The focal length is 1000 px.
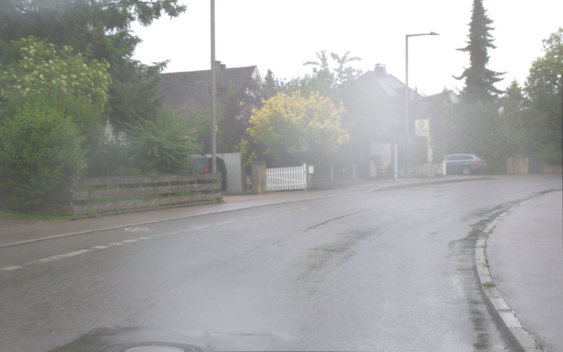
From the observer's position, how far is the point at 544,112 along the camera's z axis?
78.8 meters

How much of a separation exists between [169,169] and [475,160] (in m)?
42.8

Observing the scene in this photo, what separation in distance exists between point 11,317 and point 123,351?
1.92 m

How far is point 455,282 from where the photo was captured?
12.4 metres

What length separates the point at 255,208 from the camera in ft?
92.3

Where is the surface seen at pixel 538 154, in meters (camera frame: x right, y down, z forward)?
(19.57, -1.34, 76.09)

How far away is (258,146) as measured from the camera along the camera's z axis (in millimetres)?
57319

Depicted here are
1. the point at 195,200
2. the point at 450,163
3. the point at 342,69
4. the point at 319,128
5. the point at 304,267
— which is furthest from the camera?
the point at 450,163

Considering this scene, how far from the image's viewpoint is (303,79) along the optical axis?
48.2m

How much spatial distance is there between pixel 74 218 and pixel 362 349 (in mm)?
14463

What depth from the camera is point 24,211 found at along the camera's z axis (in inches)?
882

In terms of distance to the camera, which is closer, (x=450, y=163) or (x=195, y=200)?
(x=195, y=200)

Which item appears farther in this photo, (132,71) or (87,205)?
(132,71)

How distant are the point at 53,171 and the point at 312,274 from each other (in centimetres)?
1052

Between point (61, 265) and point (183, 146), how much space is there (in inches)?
599

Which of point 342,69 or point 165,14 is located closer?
point 165,14

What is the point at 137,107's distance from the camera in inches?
1167

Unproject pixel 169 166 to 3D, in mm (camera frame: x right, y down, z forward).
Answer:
(-3170, -177, 28894)

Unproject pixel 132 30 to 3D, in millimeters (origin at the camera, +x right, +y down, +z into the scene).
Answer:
(-4709, -4546, 32292)

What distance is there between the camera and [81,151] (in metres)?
22.4

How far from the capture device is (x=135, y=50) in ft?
97.7

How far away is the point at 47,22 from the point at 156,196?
806cm

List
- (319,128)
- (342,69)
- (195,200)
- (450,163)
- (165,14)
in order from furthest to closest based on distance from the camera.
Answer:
(450,163) → (342,69) → (319,128) → (165,14) → (195,200)
